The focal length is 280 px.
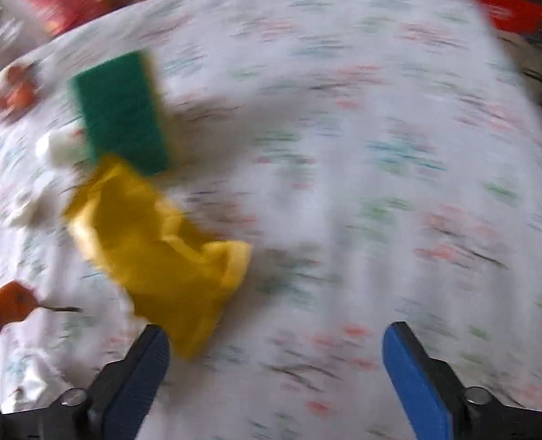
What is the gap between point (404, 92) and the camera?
20.9 centimetres

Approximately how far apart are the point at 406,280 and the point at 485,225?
2.53 inches

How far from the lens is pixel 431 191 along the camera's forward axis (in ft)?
0.579

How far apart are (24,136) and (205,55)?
0.244 m

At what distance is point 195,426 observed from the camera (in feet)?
0.483

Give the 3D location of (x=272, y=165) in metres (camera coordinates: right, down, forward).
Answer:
(0.001, -0.036, 0.204)

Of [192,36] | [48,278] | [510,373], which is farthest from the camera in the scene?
[192,36]

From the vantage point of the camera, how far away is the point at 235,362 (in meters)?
0.160

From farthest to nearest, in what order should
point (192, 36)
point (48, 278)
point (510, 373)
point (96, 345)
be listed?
1. point (192, 36)
2. point (48, 278)
3. point (96, 345)
4. point (510, 373)

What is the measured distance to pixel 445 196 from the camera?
0.173 m

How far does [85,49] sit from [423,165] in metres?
0.433

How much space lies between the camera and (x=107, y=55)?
308 millimetres

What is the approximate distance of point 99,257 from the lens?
159mm

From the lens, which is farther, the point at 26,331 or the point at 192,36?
the point at 192,36

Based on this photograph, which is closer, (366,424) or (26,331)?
(366,424)

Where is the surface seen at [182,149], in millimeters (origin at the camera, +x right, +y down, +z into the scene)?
(-66, -53, 224)

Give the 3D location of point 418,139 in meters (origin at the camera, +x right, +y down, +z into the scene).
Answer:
(0.100, -0.056, 0.192)

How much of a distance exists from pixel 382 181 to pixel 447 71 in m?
0.128

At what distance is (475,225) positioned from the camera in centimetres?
16.3

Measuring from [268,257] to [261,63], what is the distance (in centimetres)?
16.9

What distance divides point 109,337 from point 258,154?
0.159 m

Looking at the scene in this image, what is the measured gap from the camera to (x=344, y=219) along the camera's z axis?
181mm
